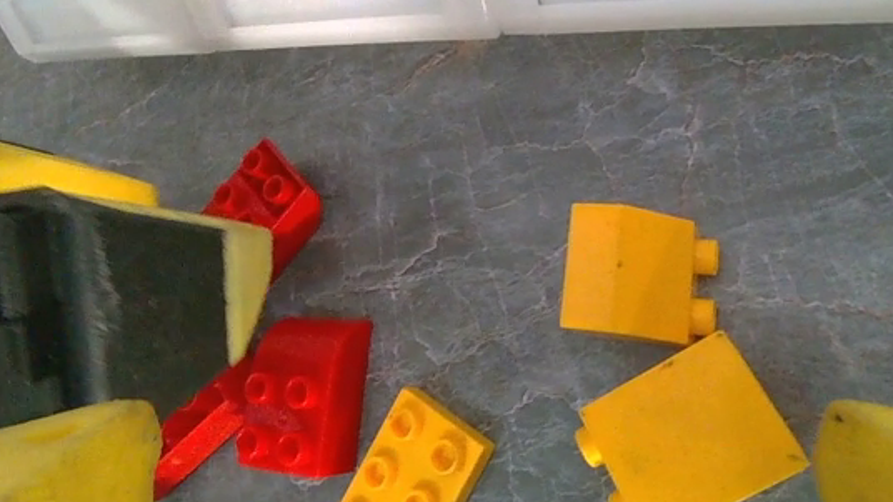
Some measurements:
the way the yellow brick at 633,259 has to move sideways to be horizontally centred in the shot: left.
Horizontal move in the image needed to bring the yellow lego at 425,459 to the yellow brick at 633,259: right.
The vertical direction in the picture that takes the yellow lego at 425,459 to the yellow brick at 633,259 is up.
